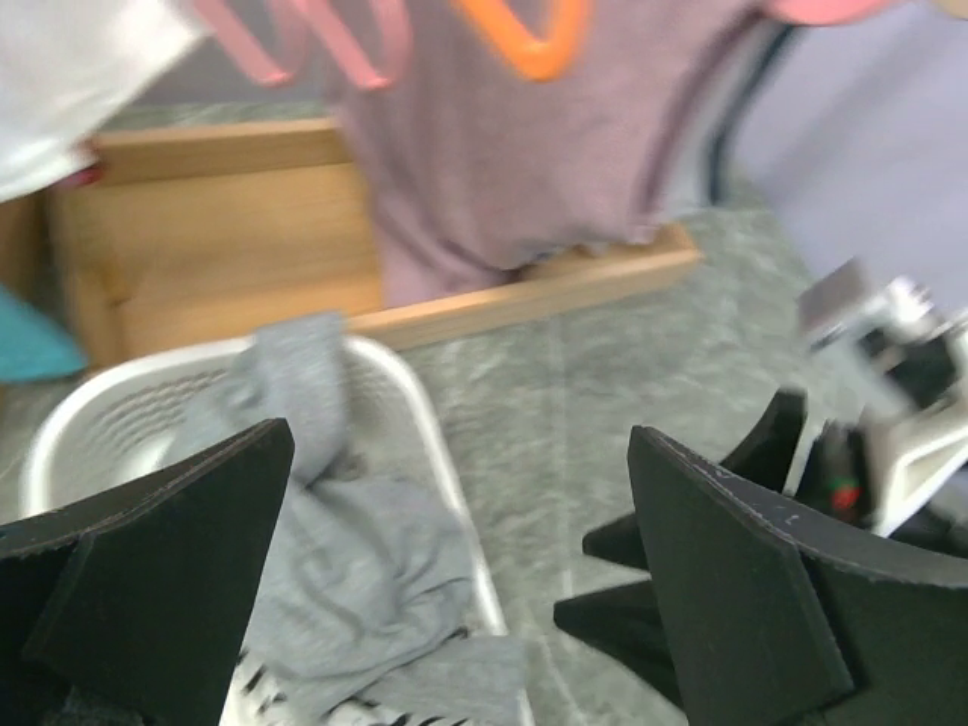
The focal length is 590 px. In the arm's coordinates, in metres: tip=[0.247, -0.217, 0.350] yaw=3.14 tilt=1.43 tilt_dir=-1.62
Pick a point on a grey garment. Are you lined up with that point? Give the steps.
Grey garment: at (368, 586)
Going straight down, the gripper lands at: (353, 588)
Gap right in the picture ~ 0.008 m
Gap up in the picture ~ 0.002 m
Picture right, in the arm's axes = (cos(yaw), sin(yaw)) = (cos(3.14), sin(3.14)) = (-1.000, 0.002)
Picture up, in the arm's axes = (-sin(yaw), cos(yaw)) = (-0.002, -1.000)
Move = gap right * picture right + gap up * picture up = 0.008 * (-1.000, 0.002) + 0.002 * (-0.002, -1.000) = (-0.008, -0.002) m
New position = tip + move = (0.247, -0.217) + (-0.008, -0.002) = (0.239, -0.219) m
Length of the move = sqrt((-0.008)**2 + (-0.002)**2) = 0.008 m
Lined up (within 0.02 m)? 0.008 < 0.02, so yes
